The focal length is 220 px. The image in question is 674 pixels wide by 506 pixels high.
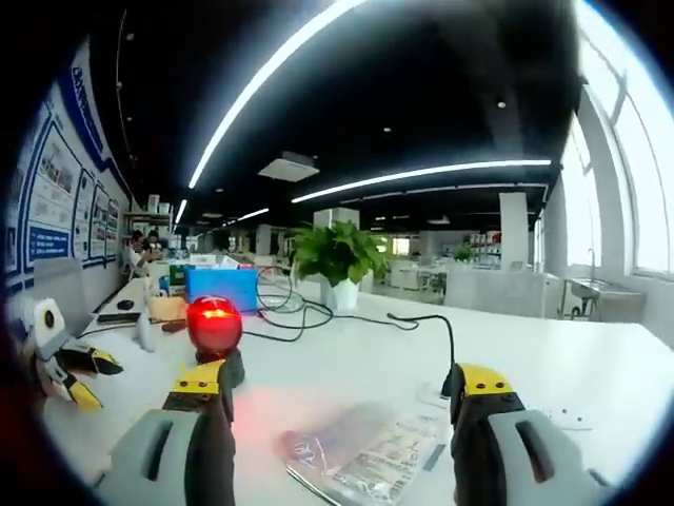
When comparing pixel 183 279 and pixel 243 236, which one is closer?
pixel 183 279

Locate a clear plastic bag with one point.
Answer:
[369, 452]

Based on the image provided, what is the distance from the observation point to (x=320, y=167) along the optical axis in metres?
4.062

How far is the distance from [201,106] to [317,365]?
3.303m

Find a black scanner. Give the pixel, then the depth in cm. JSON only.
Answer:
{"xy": [215, 329], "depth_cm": 26.3}

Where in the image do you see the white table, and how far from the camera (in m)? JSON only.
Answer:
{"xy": [348, 369], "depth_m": 0.371}

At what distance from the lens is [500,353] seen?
1.253ft

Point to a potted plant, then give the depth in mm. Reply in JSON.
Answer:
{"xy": [337, 258], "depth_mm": 726}

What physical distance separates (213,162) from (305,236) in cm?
425.9

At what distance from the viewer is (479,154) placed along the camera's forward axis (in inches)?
115.47

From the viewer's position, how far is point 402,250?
17.732 feet

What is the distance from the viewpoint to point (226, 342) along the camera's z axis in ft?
0.903

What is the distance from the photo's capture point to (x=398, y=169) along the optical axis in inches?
155.92

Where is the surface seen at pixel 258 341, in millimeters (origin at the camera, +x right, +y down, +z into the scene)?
(-213, 187, 465)

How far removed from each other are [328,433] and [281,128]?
349.0 cm

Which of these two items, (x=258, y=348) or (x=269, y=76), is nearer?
(x=258, y=348)

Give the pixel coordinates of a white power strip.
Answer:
(562, 417)

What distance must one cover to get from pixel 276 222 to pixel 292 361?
558.6 centimetres

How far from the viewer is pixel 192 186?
427.3 cm

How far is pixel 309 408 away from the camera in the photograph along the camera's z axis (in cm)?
25.0

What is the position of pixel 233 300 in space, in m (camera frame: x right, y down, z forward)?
(-0.349, 0.120, 0.594)

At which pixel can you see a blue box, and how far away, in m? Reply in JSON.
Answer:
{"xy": [221, 284], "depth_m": 0.563}

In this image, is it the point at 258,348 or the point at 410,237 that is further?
the point at 410,237
